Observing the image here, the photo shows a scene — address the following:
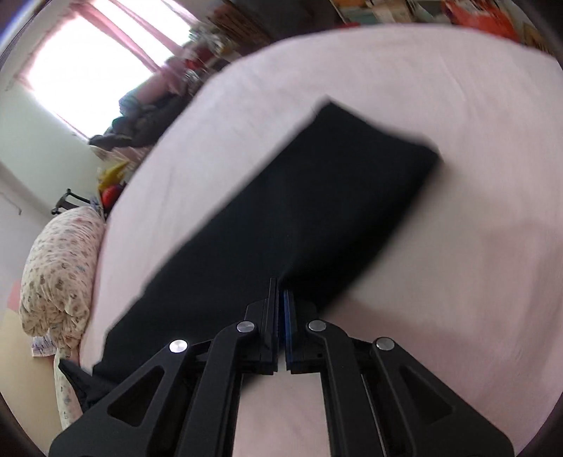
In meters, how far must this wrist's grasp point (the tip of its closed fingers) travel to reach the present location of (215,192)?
0.17

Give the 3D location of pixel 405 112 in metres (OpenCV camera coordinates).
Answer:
(0.106, -0.099, 0.144)

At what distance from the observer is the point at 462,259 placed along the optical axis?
0.08m

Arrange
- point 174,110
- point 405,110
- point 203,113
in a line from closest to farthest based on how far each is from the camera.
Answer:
point 405,110 → point 203,113 → point 174,110

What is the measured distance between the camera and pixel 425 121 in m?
0.13

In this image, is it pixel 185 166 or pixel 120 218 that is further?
pixel 120 218

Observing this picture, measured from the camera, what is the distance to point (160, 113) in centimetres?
116.9

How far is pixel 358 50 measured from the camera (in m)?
0.24

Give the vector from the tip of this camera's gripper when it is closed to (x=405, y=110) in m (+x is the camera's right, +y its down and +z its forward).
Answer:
(0.107, -0.139, 0.016)

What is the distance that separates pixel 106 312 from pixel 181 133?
59.2 centimetres

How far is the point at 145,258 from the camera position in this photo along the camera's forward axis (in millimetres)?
321

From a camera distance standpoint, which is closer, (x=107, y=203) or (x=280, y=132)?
(x=280, y=132)

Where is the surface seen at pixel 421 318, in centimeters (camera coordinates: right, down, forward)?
(6.8, 4.4, 8.4)

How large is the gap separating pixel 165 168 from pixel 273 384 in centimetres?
57.0

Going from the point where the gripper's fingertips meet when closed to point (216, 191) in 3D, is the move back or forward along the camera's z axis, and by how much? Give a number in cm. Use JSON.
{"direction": "forward", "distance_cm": 12.6}

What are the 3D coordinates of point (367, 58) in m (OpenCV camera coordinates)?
(0.121, -0.240, 0.217)

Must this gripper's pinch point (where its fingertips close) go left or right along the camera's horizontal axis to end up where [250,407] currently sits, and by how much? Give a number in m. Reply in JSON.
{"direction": "left", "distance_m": 0.021}

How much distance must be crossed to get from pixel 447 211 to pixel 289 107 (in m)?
0.23

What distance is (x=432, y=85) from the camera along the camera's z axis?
137 millimetres

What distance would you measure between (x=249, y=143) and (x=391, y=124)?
17.8cm

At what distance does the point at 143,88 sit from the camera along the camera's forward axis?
42.28 inches

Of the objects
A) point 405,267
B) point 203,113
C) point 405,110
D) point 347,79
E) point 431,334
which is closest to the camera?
point 431,334

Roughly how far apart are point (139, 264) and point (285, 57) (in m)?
0.55

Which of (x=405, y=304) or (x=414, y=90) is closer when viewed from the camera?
(x=405, y=304)

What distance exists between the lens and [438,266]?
9.0 cm

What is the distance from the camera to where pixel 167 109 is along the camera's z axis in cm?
117.9

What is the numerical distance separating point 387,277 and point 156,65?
7.912 ft
